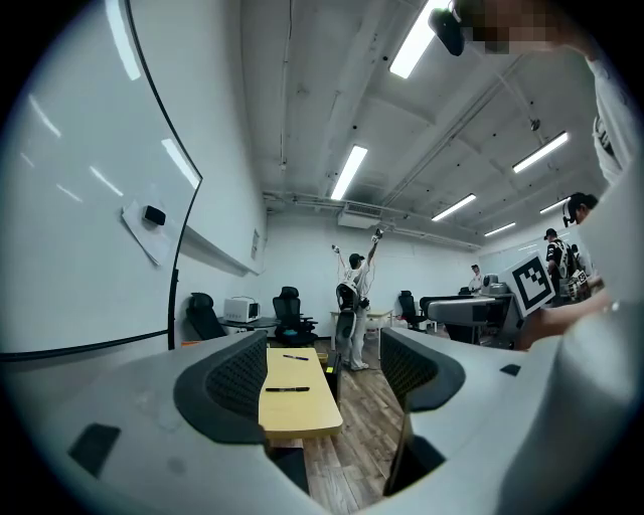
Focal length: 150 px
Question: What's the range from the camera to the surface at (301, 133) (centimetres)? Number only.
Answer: 185

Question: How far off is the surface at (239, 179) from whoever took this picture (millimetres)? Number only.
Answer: 1634

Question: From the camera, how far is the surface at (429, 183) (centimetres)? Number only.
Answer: 297

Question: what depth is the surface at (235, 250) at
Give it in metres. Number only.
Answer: 1.79

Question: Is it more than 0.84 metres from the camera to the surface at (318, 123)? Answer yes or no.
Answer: Yes.

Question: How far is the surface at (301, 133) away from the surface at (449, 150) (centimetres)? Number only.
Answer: 264

